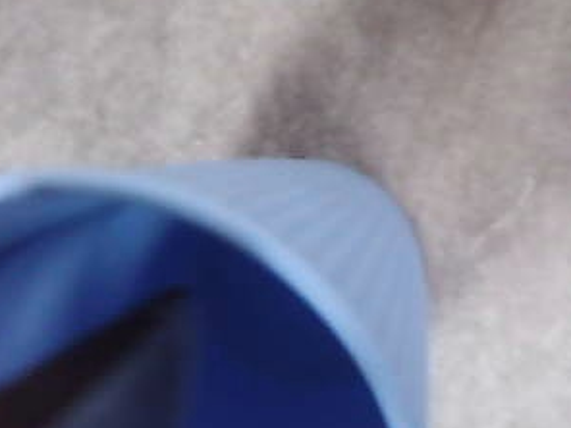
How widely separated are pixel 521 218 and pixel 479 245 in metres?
0.012

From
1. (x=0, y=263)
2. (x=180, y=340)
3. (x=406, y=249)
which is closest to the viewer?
(x=180, y=340)

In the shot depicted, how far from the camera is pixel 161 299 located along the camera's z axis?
0.415 feet

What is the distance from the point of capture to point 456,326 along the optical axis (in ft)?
0.671

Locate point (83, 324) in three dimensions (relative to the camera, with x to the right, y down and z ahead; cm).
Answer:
(-3.7, 2.0, 17.2)

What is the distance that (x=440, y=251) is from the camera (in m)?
0.201

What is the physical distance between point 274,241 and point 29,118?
0.427 feet

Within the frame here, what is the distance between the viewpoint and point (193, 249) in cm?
21.1

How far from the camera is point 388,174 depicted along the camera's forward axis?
0.201m

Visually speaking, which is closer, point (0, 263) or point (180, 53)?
point (0, 263)

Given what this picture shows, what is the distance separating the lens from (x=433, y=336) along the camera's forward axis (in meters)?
0.206

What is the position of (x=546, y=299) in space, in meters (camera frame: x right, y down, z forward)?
(0.060, 0.020, 0.197)

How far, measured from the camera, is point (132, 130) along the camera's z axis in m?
0.215

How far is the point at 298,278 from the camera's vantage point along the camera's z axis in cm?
10.5

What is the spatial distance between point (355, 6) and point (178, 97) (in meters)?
0.047

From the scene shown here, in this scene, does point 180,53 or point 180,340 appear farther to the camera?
point 180,53

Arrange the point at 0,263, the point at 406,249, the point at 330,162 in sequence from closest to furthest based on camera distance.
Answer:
1. the point at 0,263
2. the point at 406,249
3. the point at 330,162

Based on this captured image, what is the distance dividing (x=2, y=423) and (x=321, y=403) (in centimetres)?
11.9

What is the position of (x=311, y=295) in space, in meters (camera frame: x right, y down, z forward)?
(0.003, 0.010, 0.104)

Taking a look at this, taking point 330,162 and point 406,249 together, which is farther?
point 330,162

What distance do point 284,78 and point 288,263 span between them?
104 mm

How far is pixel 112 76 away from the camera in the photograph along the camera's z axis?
21.3cm
